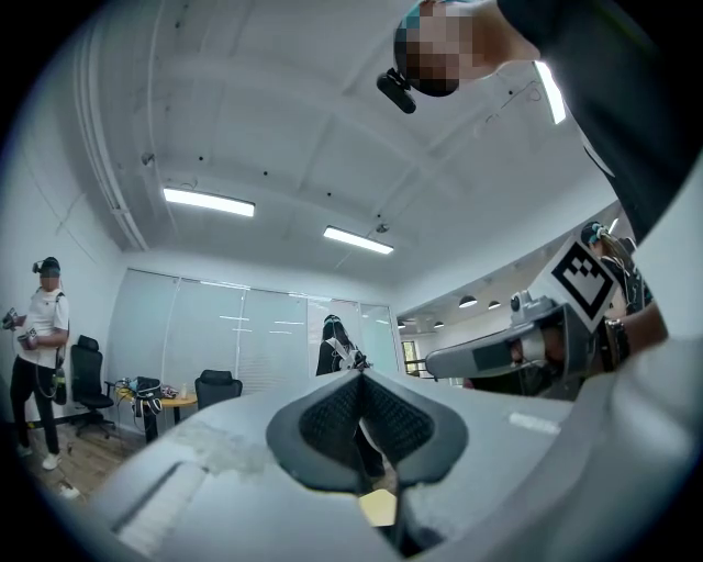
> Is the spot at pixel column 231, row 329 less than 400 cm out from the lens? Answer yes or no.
Yes.
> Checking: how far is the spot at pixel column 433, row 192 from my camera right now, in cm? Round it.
245 cm.
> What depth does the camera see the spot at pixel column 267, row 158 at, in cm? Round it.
183 cm.
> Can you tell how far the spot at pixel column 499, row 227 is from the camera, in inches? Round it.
83 in.
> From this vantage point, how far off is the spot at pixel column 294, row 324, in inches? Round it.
97 in.
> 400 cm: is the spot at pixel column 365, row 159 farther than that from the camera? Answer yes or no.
No.
